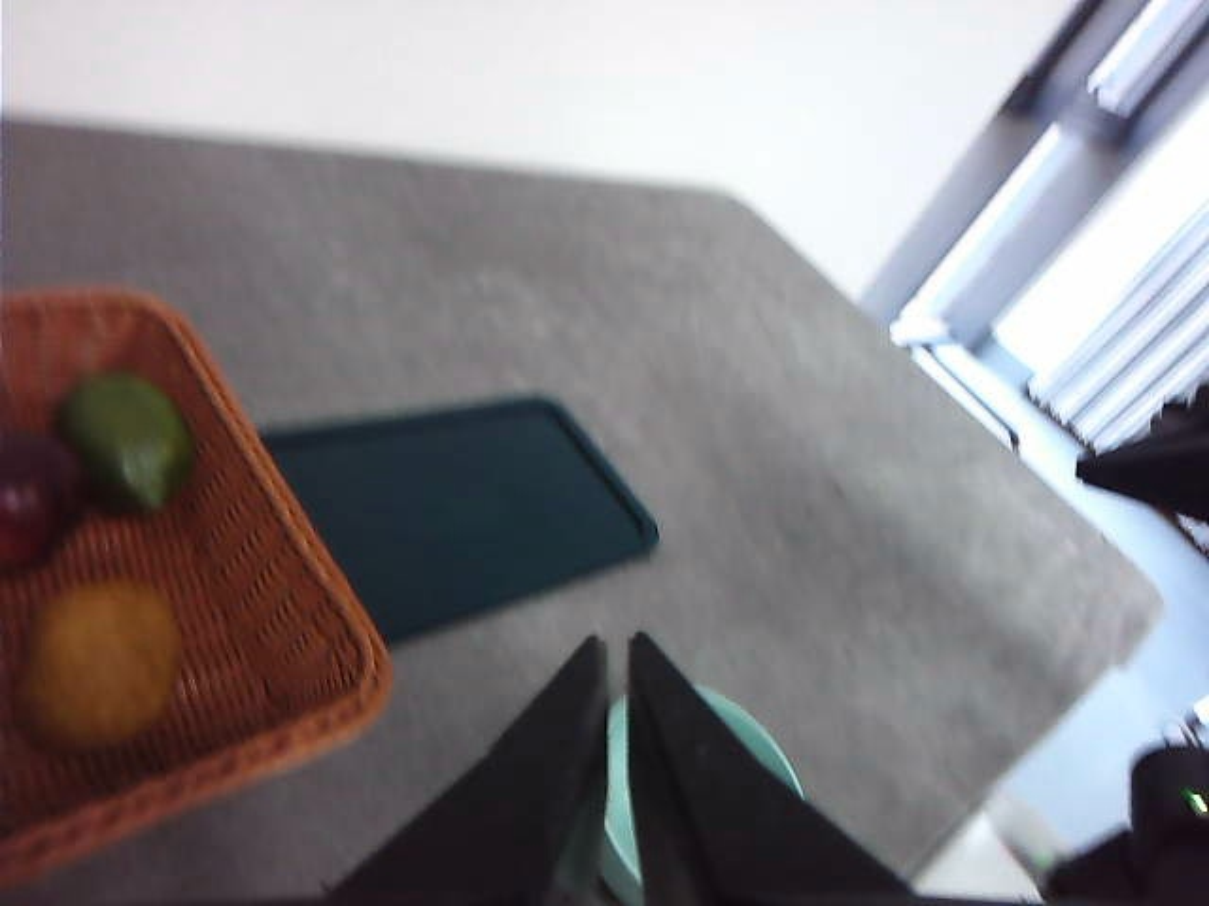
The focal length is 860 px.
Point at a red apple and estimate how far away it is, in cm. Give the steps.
Position in the image: (40, 470)
Opposite edges: (40, 436), (40, 553)
Apparent size = 553 - 436 = 117 px
Actual size: about 5.1 cm
Depth = focal length * actual size / apparent size = 860 * 5.1 / 117 = 37.5 cm
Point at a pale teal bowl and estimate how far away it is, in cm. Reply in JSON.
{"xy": [618, 859], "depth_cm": 38.2}
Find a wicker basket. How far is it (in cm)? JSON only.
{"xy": [288, 665], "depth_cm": 40.1}
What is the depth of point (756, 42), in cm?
104.9
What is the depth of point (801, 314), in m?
1.027
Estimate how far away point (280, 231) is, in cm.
68.5
